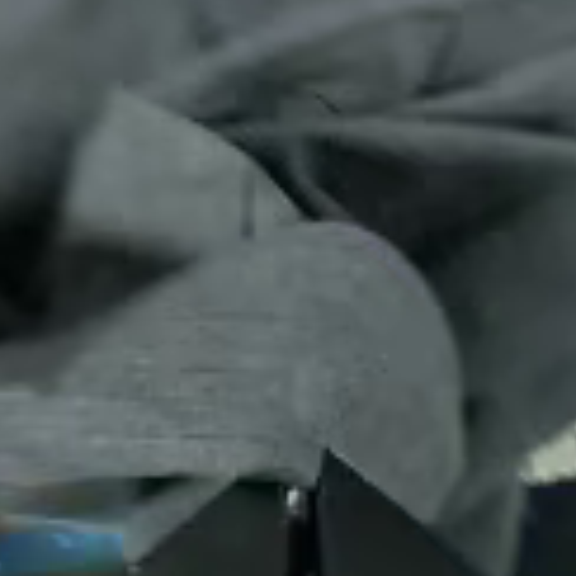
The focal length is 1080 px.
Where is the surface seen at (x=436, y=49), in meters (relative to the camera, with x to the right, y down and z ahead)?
(0.038, -0.060, 0.280)

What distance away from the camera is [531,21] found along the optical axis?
0.281 metres

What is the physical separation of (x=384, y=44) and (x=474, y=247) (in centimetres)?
5.6

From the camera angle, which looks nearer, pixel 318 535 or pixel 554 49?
pixel 318 535

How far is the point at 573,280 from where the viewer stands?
0.916ft

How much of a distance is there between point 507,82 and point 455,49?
1.6 centimetres

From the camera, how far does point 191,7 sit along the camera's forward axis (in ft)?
0.892

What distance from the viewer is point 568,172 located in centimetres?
27.4

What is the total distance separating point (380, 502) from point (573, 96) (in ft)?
0.552

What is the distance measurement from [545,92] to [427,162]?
3.6 cm

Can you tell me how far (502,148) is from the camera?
0.273m

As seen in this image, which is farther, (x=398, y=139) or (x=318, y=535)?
(x=398, y=139)

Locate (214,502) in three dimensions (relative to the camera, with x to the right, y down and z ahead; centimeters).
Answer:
(-1.0, 2.9, 14.3)

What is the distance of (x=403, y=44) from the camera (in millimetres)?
279

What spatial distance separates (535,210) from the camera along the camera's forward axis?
0.277 m

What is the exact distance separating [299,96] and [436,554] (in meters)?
0.175

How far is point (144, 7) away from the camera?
10.68 inches

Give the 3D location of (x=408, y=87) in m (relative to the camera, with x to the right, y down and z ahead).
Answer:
(0.031, -0.051, 0.282)

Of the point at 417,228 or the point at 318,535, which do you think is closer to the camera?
the point at 318,535

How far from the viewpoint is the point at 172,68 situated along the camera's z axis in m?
0.273

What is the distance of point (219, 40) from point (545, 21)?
8.3cm
